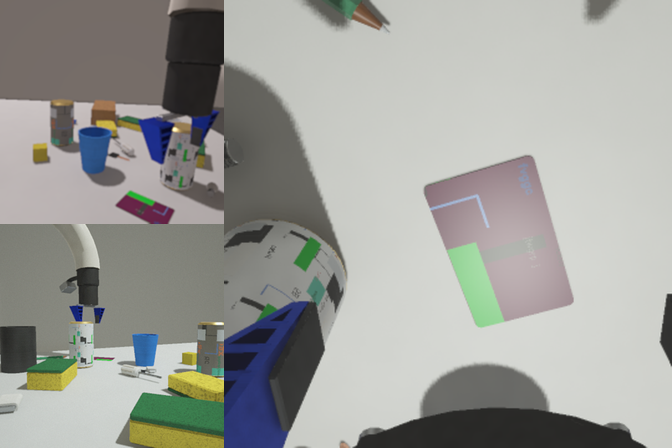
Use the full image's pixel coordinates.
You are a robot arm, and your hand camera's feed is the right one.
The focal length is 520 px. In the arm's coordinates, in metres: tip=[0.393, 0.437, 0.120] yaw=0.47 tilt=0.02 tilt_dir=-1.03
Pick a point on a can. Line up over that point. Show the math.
Can: at (225, 301)
Where the gripper would land: (487, 171)
Gap right in the picture: about -0.096 m
Gap up in the picture: about -0.021 m
Picture right, in the arm's axes = (cos(yaw), sin(yaw)) = (cos(0.47), sin(0.47)) = (0.892, 0.453)
Picture up, in the arm's axes = (-sin(yaw), cos(yaw)) = (-0.453, 0.892)
Move = gap right * picture right + gap up * picture up = -0.096 * (0.892, 0.453) + (-0.021) * (-0.453, 0.892) = (-0.076, -0.062) m
New position = tip + move = (0.393, 0.437) + (-0.076, -0.062) = (0.317, 0.375) m
Distance to move = sqrt((-0.076)^2 + (-0.062)^2) = 0.098 m
Lined up before the move (within 0.02 m)? 0.098 >= 0.02, so no
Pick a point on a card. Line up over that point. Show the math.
Card: at (500, 241)
Where the gripper would land: (487, 171)
Gap right in the picture: about 0.006 m
Gap up in the picture: about -0.038 m
Picture right, in the arm's axes = (cos(yaw), sin(yaw)) = (cos(0.47), sin(0.47)) = (0.892, 0.453)
Picture up, in the arm's axes = (-sin(yaw), cos(yaw)) = (-0.453, 0.892)
Move = gap right * picture right + gap up * picture up = 0.006 * (0.892, 0.453) + (-0.038) * (-0.453, 0.892) = (0.023, -0.031) m
New position = tip + move = (0.393, 0.437) + (0.023, -0.031) = (0.416, 0.406) m
Distance to move = sqrt(0.023^2 + (-0.031)^2) = 0.039 m
Lined up before the move (within 0.02 m)? 0.039 >= 0.02, so no
